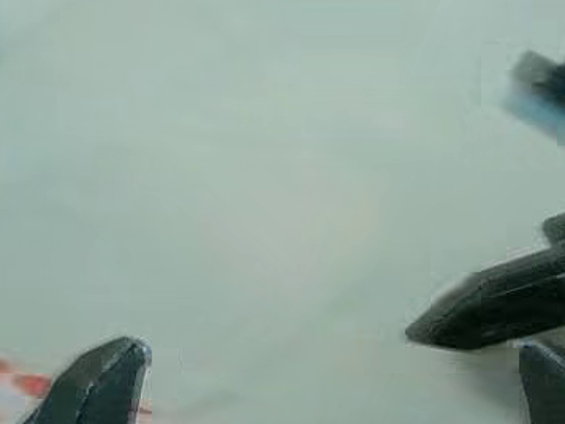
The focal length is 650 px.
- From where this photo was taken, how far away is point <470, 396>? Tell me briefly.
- In this image, the depth of point <470, 396> is roughly 29.1 centimeters.
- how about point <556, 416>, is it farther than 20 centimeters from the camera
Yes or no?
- no
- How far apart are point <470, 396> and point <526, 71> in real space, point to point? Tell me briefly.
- The direct distance between point <470, 396> and point <526, 71> works out to 14.8 centimeters.
